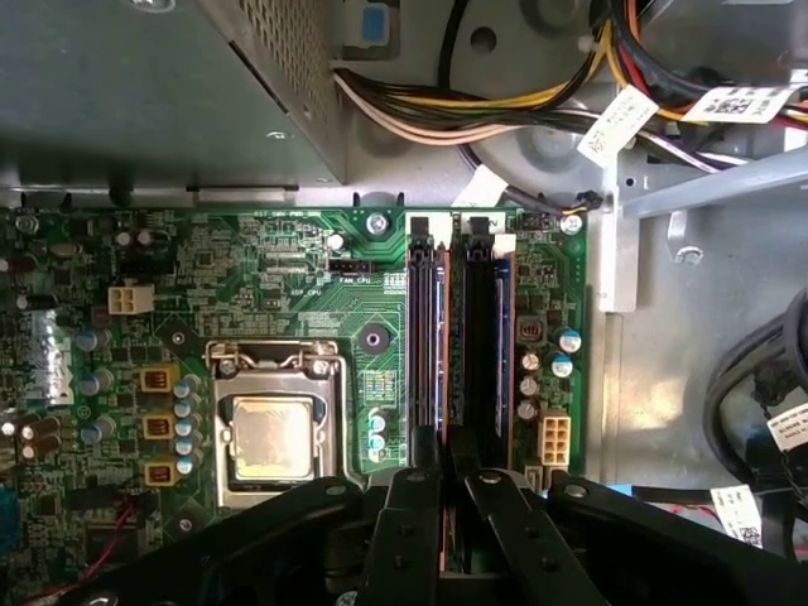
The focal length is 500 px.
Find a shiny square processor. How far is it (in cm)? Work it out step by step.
Pixel: (273, 428)
Edge pixels: (272, 397), (272, 480)
Size in the image = 480 - 397 = 83 px
True size ~ 3.3 cm
Distance = focal length * true size / size in the image = 500 * 3.3 / 83 = 19.9 cm
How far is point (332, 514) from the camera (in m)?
0.10
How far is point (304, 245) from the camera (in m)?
0.19
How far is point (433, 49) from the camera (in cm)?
19.0
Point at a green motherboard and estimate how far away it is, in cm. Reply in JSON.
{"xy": [203, 360], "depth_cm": 19.1}
